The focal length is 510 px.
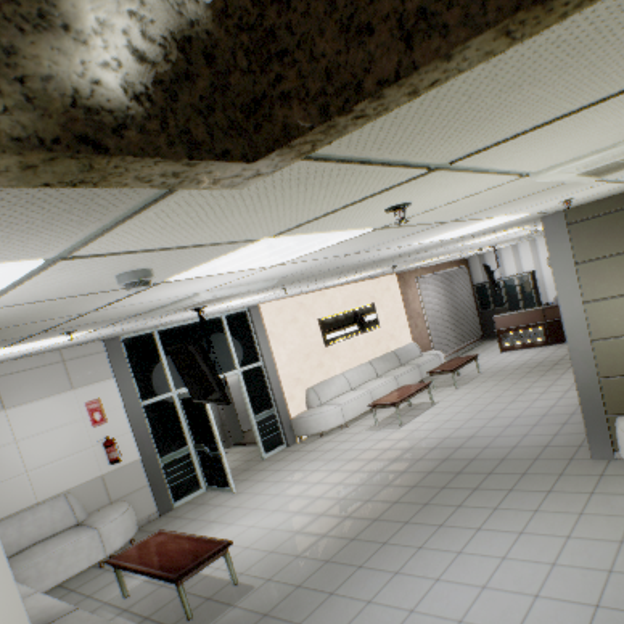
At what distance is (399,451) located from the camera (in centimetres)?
909

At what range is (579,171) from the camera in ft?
8.57

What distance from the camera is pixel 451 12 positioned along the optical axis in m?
0.74

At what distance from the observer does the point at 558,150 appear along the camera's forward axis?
2.20m

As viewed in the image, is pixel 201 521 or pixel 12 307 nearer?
pixel 12 307

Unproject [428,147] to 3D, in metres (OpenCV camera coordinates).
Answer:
(0.37, -0.50, 1.61)

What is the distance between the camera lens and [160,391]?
983 centimetres

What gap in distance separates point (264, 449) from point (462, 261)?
11.8 meters

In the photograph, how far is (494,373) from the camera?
521 inches

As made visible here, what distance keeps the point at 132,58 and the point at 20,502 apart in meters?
8.67

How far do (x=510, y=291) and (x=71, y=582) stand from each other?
15959 millimetres

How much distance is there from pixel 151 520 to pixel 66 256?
27.5 feet

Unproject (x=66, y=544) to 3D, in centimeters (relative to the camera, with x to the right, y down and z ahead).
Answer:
(-342, 330, 732)

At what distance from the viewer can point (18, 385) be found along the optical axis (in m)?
8.21

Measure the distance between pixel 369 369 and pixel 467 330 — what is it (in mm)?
6351

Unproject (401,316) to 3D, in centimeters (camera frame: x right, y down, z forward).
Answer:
(283, 17, 1587)

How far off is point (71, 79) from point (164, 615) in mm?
6291

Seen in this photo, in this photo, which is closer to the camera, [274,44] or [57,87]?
[57,87]

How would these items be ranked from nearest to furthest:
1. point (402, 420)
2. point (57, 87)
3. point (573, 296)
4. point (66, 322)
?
point (57, 87) → point (66, 322) → point (573, 296) → point (402, 420)

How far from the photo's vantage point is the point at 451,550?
5.24 meters

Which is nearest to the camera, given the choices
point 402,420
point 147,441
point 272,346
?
point 147,441

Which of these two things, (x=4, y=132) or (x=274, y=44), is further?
(x=274, y=44)

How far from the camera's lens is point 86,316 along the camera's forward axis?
421 cm
